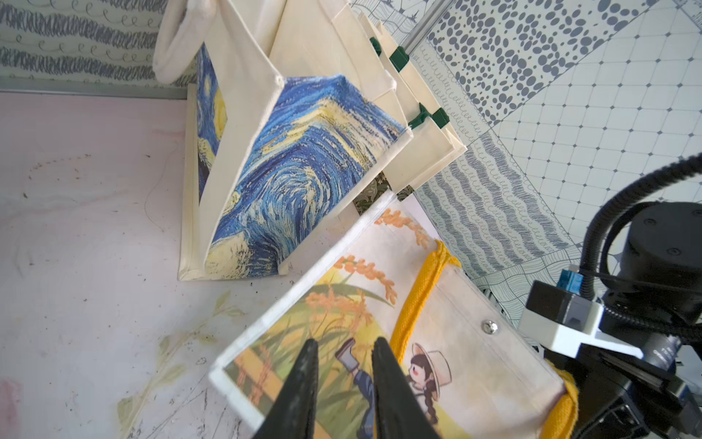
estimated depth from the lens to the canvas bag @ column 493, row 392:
221 mm
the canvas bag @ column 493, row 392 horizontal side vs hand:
right
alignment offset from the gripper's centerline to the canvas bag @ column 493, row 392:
133 mm to the right, then 146 mm down
